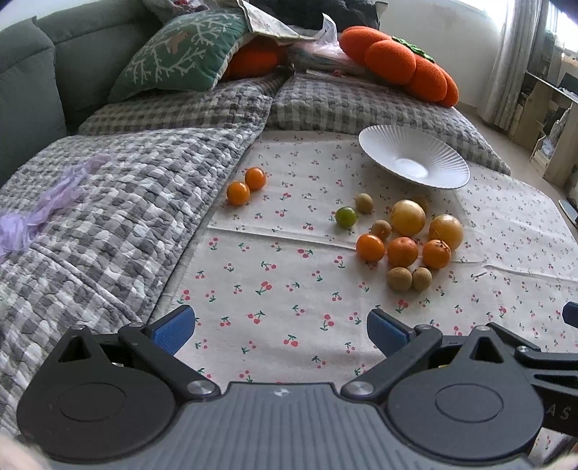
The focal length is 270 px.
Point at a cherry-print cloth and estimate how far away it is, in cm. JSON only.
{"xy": [277, 287], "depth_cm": 28.7}
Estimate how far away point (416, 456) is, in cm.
3.6
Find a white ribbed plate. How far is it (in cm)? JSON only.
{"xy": [414, 156], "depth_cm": 45.5}
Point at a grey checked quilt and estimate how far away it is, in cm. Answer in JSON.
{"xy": [306, 103], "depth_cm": 49.6}
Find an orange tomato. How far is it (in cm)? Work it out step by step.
Pixel: (370, 248)
Edge pixels: (366, 260), (374, 235)
Apparent span = sqrt((374 - 366)**2 + (260 - 235)**2) = 26 px
Real span ~ 3.1 cm
Depth = focal length * real span / apparent span = 270 * 3.1 / 26 = 32.2 cm
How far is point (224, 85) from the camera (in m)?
0.550
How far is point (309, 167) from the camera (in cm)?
43.7
